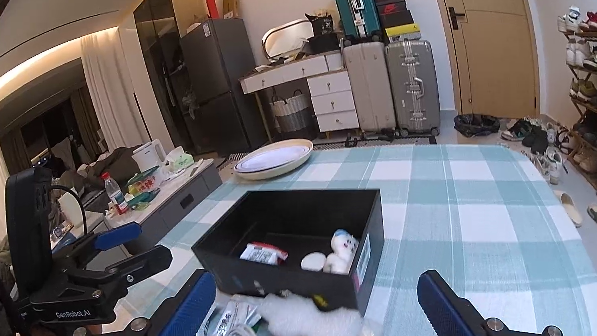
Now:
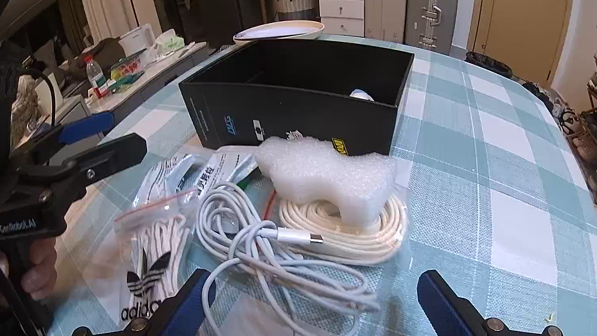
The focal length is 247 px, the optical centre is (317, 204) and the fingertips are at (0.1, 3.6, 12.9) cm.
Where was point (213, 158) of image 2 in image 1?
[229, 305]
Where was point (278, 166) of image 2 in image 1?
[274, 322]
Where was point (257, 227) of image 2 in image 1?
out of view
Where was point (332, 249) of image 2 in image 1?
out of view
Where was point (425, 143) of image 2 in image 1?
[403, 264]
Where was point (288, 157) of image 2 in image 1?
[280, 315]
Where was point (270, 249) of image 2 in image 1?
out of view
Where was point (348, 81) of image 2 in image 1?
[330, 223]
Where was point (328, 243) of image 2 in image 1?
out of view
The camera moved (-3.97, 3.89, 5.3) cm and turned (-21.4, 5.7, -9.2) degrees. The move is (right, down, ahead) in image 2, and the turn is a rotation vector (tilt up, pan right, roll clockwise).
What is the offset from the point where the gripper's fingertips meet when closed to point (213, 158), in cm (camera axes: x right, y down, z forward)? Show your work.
Match in image 1: (229, 305)
Lens distortion: too large to triangulate
Depth by eye ≈ 19.9 cm
Right of the camera ≈ -9.1 cm
Down from the camera ≈ -4.0 cm
Offset = (right, down, depth) - fingertips = (-9.1, -4.0, 19.9) - (0.1, 3.6, 12.9) = (-9.2, -7.6, 7.0) cm
Would closing now pinch that exact spot? no
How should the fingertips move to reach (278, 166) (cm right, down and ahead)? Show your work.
Match in image 1: (274, 322)
Lens distortion: too large to triangulate
Depth by eye ≈ 14.4 cm
Right of the camera = (x - centre x) × depth / focal length = (278 - 317) × 14.4 / 247 = -2.3 cm
Down from the camera = (y - centre y) × depth / focal length = (166 - 204) × 14.4 / 247 = -2.2 cm
Offset = (right, down, depth) - fingertips = (-2.3, -2.2, 14.4) - (0.1, 3.6, 12.9) = (-2.4, -5.8, 1.5) cm
Would closing now pinch that exact spot? no
